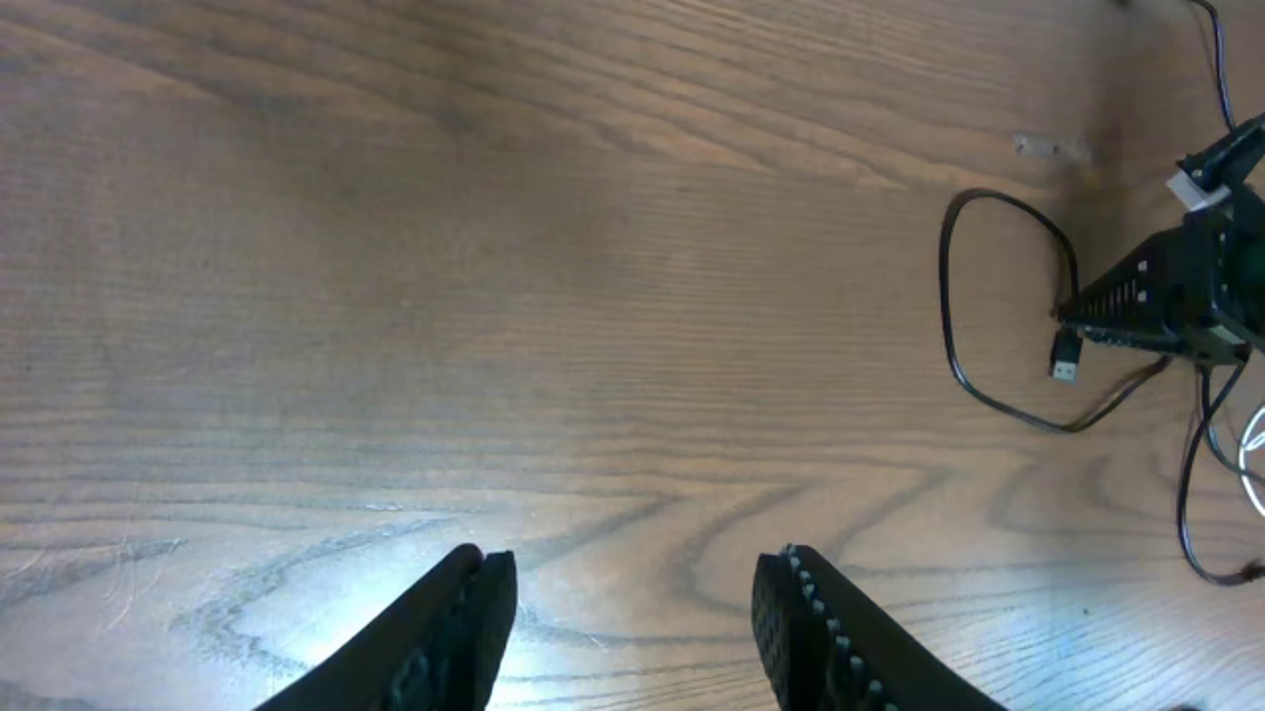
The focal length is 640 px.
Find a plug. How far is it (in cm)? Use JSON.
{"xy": [1064, 354], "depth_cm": 44.8}
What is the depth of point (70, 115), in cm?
24.5
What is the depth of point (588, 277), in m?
0.322
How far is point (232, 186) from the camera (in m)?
0.264
